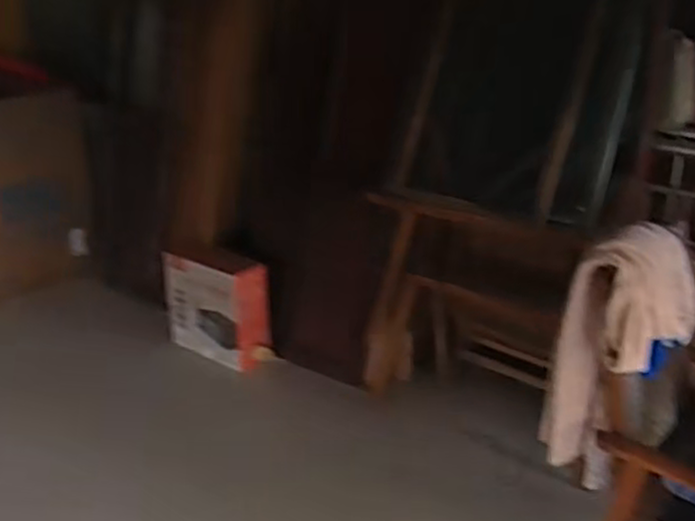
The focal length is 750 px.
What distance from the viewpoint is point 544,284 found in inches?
93.27

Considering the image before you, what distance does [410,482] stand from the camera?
7.394ft

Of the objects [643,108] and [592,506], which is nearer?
[592,506]

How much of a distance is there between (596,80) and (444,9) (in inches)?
24.34

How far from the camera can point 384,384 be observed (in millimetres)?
2787

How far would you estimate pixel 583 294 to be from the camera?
1611 millimetres

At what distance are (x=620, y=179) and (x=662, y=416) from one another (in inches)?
31.64

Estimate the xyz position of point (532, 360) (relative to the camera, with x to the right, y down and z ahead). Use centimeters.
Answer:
(64.1, 34.7, 256.1)

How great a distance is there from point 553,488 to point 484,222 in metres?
0.84

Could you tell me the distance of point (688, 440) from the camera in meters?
1.86

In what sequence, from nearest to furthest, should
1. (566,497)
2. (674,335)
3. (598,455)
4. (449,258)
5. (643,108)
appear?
(674,335)
(598,455)
(566,497)
(643,108)
(449,258)

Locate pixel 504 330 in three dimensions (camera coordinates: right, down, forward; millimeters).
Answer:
(554, 248, 2612)

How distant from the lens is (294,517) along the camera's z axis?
2.28m

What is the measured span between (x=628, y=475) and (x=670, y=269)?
46.8 centimetres

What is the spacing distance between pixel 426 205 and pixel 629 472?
1088 millimetres

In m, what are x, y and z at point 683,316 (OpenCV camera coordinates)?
(0.748, 0.126, 1.633)

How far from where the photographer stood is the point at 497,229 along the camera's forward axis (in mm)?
2386

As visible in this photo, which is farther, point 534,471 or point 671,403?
point 534,471

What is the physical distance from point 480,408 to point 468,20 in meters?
1.42

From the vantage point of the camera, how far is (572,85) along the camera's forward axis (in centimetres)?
225.5

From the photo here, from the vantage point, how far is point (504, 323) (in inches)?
102.91

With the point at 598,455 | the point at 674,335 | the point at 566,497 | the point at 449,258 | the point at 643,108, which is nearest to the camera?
the point at 674,335

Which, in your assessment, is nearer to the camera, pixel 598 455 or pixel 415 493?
pixel 598 455
